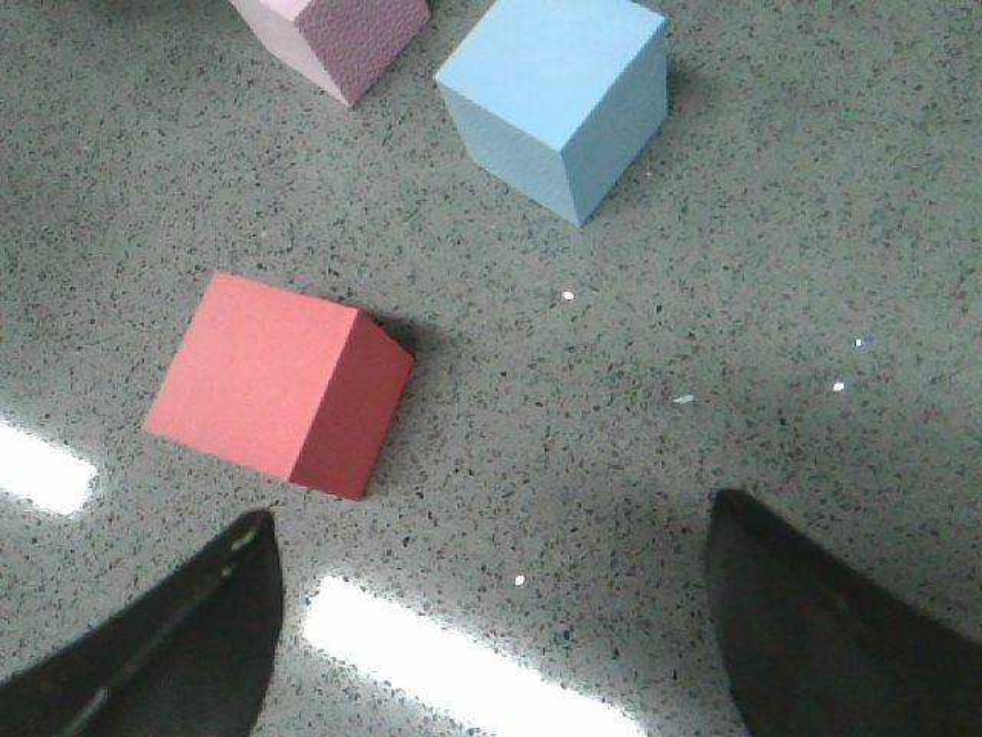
To point right at the pebbly blue block, I need to shift 1.9 cm to the right and 6.4 cm up.
Along the gripper's pointing direction, the pebbly blue block lies ahead of the fingertips by 18.0 cm.
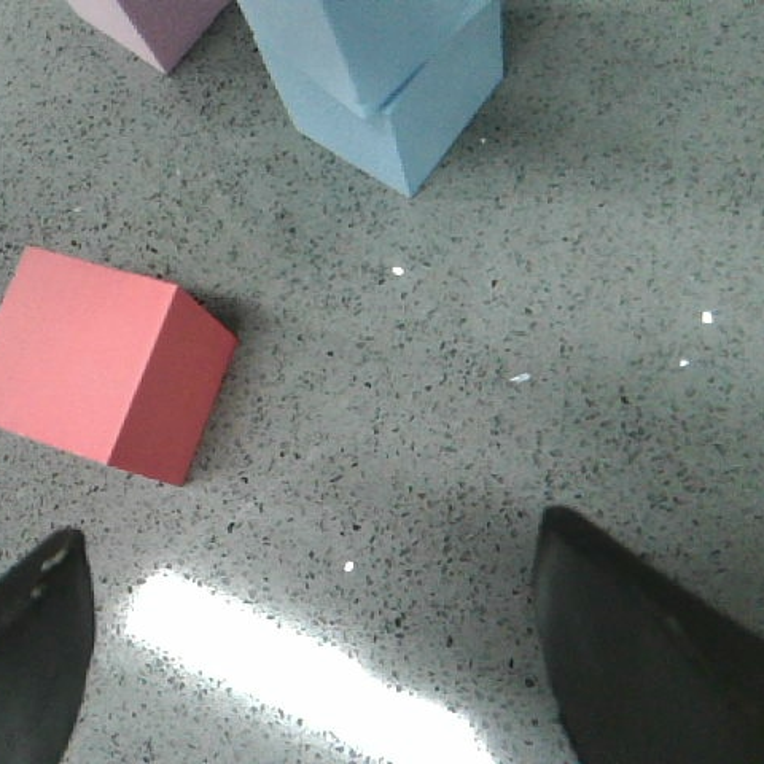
To point right at the pebbly blue block located at (x=397, y=144), I need to shift 2.7 cm to the right and 4.7 cm up.
Along the gripper's pointing direction, the pebbly blue block located at (x=397, y=144) lies ahead of the fingertips by 18.1 cm.
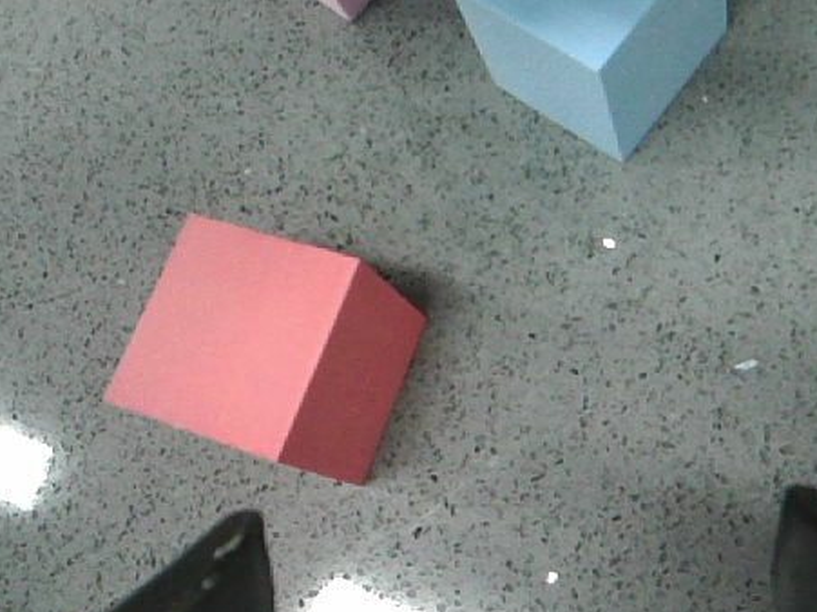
To point right at the pebbly blue block located at (x=595, y=13), I need to shift 1.9 cm to the right and 6.4 cm up.
Along the gripper's pointing direction, the pebbly blue block located at (x=595, y=13) lies ahead of the fingertips by 17.5 cm.
